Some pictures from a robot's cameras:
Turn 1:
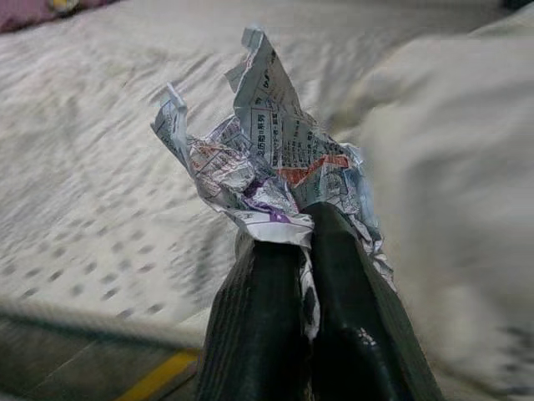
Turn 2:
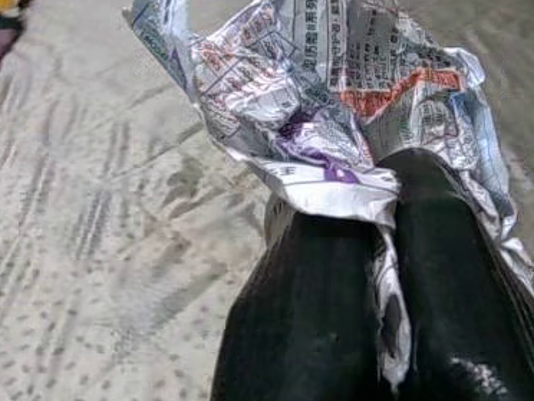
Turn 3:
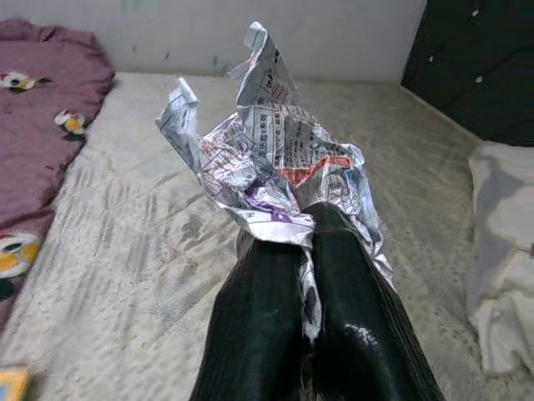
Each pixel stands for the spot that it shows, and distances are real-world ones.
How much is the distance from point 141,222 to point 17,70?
74.4cm
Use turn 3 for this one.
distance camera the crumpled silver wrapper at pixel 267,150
10.4cm
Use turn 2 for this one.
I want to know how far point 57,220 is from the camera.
60.4cm
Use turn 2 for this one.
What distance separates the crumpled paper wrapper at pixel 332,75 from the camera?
10.4cm
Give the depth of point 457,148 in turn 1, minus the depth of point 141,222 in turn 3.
-45.8cm
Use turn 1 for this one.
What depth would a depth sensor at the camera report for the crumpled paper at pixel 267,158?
9.9cm
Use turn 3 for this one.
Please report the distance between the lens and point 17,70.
99.3cm
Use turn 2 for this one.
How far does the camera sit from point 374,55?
11.3cm
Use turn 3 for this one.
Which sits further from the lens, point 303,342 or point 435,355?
point 435,355
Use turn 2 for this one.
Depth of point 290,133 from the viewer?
9.0cm
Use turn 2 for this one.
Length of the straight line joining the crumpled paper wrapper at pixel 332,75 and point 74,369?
44.8cm
